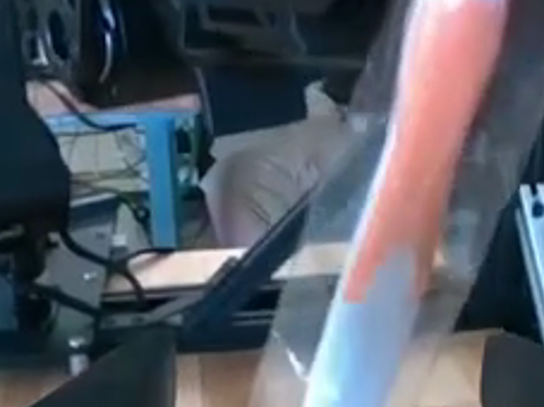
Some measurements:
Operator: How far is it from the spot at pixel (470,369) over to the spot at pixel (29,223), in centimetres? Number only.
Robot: 31.5
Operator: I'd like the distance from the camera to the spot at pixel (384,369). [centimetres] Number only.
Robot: 11.9
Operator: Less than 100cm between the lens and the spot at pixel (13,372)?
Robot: Yes
